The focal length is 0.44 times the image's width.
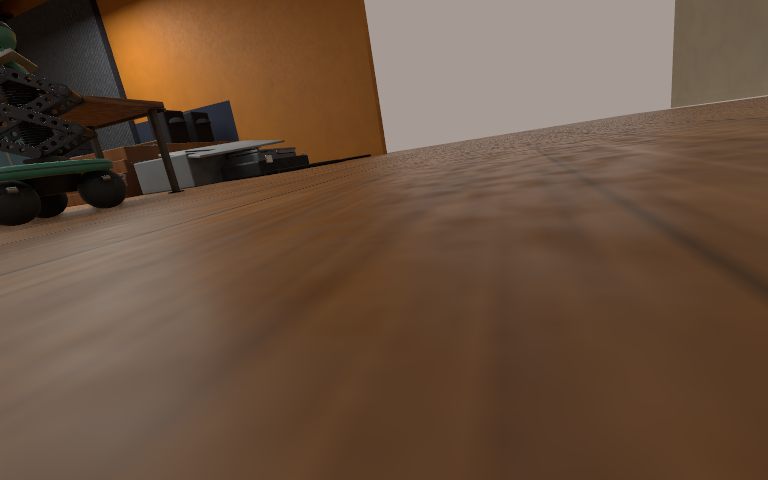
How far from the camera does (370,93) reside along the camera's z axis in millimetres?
5464

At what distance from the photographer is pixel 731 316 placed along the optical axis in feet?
0.38

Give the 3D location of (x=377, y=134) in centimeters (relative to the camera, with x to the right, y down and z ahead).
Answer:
(-10.3, -167.9, 561.1)

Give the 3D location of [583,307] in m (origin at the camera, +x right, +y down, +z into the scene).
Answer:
(0.077, 0.026, 0.136)

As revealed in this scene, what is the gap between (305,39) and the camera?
554.1 centimetres

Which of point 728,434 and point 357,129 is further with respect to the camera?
point 357,129

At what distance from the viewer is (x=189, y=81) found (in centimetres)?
641.2

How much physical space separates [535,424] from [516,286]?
0.277 ft

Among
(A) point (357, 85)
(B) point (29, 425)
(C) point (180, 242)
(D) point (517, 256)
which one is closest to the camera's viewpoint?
(B) point (29, 425)

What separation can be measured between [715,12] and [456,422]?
21.150ft

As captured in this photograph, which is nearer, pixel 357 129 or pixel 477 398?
pixel 477 398

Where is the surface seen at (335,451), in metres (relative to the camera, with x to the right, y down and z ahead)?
(-0.012, 0.053, 0.088)

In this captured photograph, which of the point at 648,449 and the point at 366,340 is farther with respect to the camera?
the point at 366,340

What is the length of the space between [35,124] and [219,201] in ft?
4.68

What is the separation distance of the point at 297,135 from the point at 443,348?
251.20 inches

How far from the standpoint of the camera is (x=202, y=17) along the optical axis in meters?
5.98

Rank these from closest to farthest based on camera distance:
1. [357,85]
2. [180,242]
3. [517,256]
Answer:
[517,256] < [180,242] < [357,85]

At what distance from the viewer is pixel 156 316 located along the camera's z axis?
200 mm

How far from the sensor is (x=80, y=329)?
0.20 m

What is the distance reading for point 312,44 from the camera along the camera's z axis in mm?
5529

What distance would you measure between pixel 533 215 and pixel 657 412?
8.70 inches

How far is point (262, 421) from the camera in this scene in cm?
10.3

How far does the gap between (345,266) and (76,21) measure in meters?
9.59
